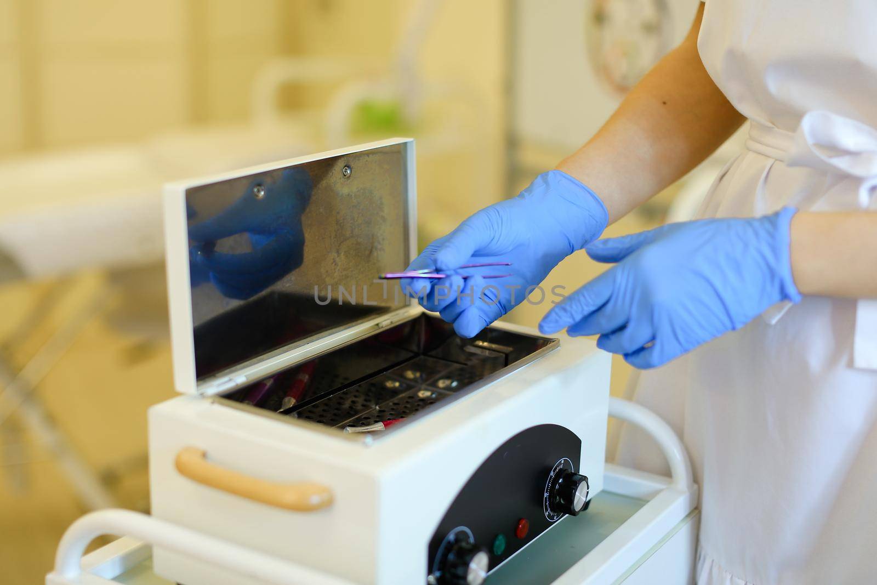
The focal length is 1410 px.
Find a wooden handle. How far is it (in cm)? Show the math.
Pixel: (251, 484)
Edges: (175, 461), (328, 505)
Apparent size = sqrt((328 - 175)**2 + (505 - 461)**2) = 159 px
Physical size ~ 11.7 cm
Depth = focal length * physical size / apparent size = 1410 * 11.7 / 159 = 103.8 cm
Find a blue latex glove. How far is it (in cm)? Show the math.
Pixel: (679, 286)
Edges: (539, 330), (789, 247)
Apparent size = sqrt((789 - 539)**2 + (330 - 247)**2) = 263 px
Physical size ~ 21.1 cm
Depth = focal length * physical size / apparent size = 1410 * 21.1 / 263 = 113.1 cm
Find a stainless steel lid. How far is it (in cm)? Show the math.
Pixel: (286, 260)
Edges: (174, 340), (412, 170)
Apparent size = sqrt((412 - 174)**2 + (340 - 170)**2) = 292 px
Physical size ~ 24.3 cm
Depth = focal length * physical size / apparent size = 1410 * 24.3 / 292 = 117.3 cm
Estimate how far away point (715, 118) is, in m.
1.382
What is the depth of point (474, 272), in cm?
126.2
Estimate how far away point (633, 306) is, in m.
1.139
